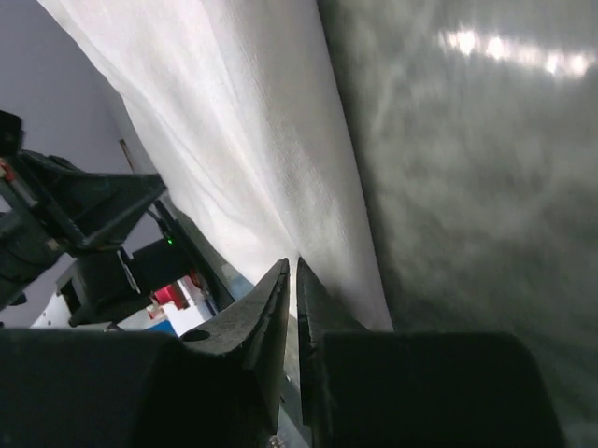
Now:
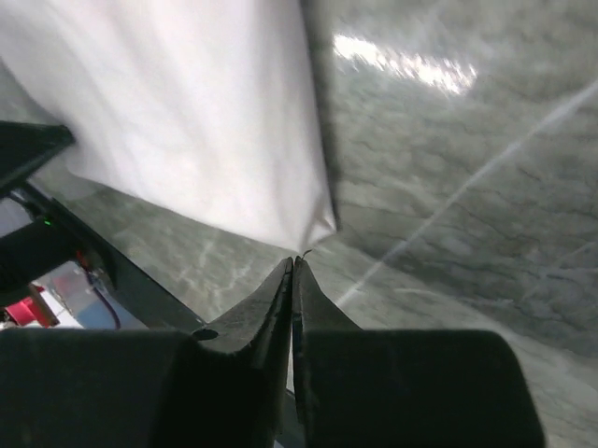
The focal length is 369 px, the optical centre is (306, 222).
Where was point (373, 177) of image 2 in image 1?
hidden
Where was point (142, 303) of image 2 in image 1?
hidden
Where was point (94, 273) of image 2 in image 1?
[203, 292]
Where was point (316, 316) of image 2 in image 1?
on the gripper
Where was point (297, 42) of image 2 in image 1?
[350, 183]
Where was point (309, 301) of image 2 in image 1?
on the gripper
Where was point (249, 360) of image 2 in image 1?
on the gripper
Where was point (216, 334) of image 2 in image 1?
on the gripper
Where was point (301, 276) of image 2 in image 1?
on the gripper
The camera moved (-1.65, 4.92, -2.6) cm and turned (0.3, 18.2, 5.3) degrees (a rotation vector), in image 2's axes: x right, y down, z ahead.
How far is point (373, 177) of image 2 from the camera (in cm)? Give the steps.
In image 1: hidden, so can't triangulate
Depth ≈ 13.3 cm
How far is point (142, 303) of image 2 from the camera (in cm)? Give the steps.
In image 1: hidden, so can't triangulate
Depth ≈ 42.2 cm
